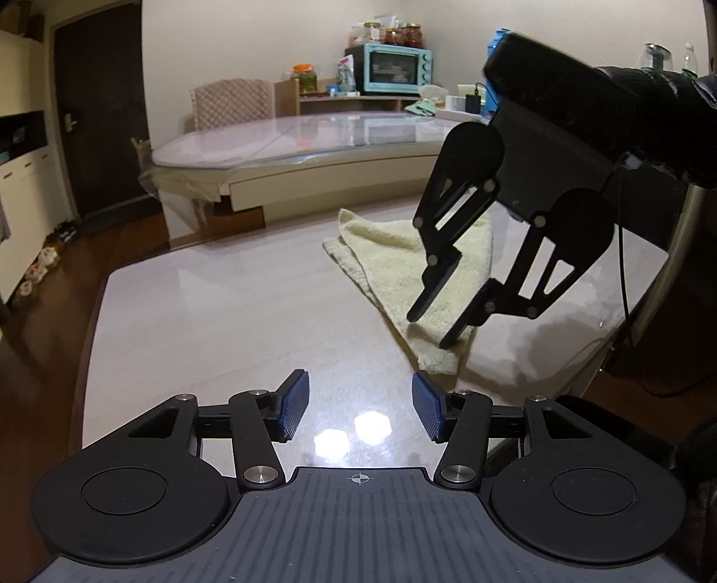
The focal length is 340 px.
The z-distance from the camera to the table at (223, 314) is 0.28 meters.
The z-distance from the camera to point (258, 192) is 0.42 meters.
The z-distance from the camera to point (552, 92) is 0.12 meters.
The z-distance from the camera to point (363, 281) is 0.32 meters.
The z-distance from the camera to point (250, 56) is 1.35 meters.
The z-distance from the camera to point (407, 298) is 0.29 meters.
